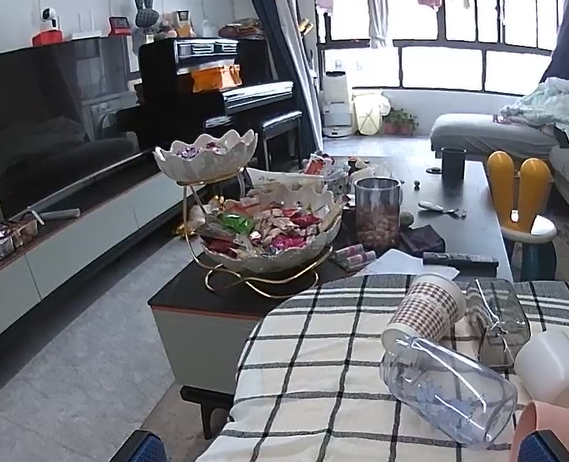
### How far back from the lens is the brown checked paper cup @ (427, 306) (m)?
0.43 meters.

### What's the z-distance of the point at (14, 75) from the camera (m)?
1.49 meters.

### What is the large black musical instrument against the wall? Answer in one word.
Piano

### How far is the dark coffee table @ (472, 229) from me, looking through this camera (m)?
0.99 meters.

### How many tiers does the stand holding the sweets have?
The stand has two tiers.

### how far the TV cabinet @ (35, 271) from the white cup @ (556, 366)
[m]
1.60 meters.

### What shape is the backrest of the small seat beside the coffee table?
It is shaped like a pair of upright rabbit ears.

